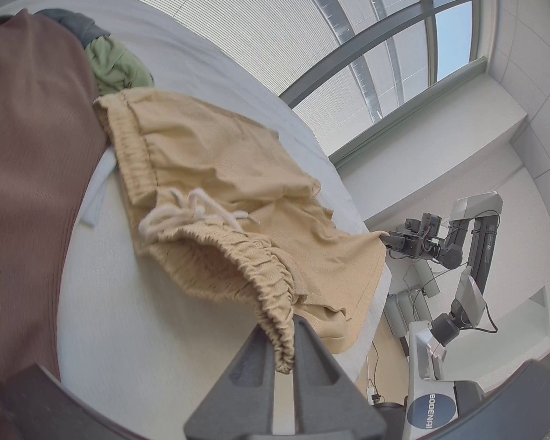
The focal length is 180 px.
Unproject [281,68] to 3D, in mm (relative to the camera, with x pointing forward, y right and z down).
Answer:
(1113, 42, -1139)

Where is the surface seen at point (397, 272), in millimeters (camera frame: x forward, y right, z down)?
(2195, 1747, 750)

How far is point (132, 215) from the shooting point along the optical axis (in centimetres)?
12.8

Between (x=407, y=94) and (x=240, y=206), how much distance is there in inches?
92.91

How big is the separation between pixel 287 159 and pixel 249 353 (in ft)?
1.47

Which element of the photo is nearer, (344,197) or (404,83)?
(344,197)

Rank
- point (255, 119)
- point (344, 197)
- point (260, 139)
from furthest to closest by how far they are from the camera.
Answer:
point (344, 197)
point (255, 119)
point (260, 139)

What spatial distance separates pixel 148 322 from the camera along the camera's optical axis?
0.10 m

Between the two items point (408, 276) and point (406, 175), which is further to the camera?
point (408, 276)

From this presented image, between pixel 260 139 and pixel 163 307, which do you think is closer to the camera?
pixel 163 307

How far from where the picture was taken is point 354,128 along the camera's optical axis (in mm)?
1779

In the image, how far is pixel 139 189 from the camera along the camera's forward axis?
13.1cm

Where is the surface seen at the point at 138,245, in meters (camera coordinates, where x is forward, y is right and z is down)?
(0.122, -0.109, 0.020)

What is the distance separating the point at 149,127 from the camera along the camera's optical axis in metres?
0.14

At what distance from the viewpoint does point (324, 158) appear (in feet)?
3.68

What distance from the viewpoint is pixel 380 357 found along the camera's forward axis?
4.543ft

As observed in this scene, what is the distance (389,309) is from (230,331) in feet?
8.69

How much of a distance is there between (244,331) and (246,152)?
0.27 m

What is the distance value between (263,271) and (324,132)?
197.8cm

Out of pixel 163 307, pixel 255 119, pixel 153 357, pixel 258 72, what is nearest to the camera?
pixel 153 357

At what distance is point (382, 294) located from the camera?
2.055 feet

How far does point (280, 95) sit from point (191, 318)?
1655 mm

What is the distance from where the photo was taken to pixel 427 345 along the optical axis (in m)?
0.31
